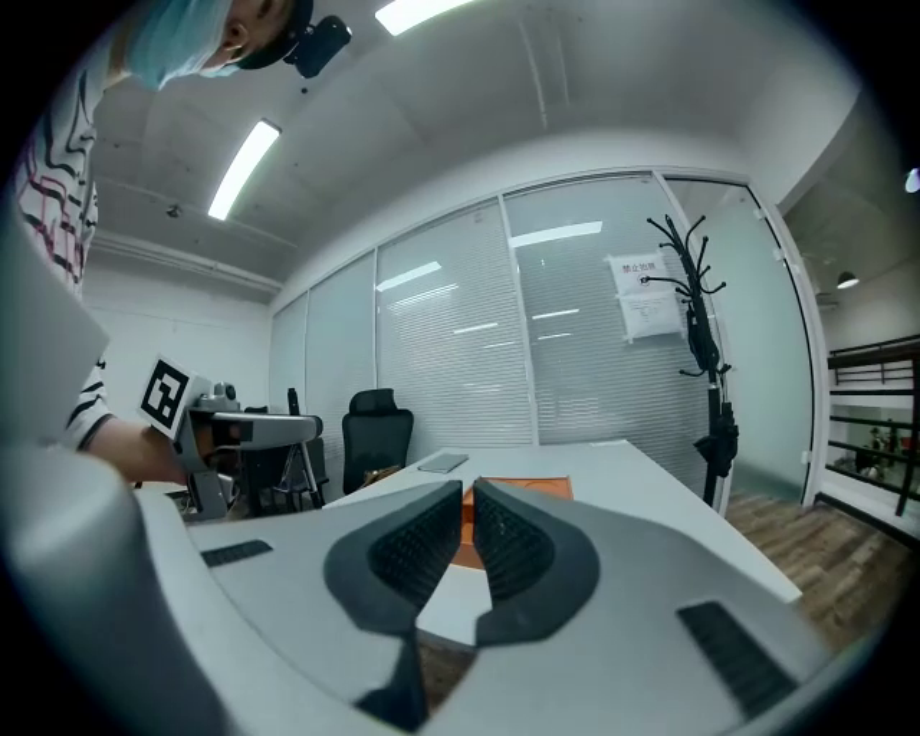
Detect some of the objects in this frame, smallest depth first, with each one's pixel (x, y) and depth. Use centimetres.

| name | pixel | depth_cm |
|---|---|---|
| white paper sign | [650, 308] | 90.9 |
| gray laptop | [444, 463] | 95.5 |
| black office chair | [375, 433] | 130.6 |

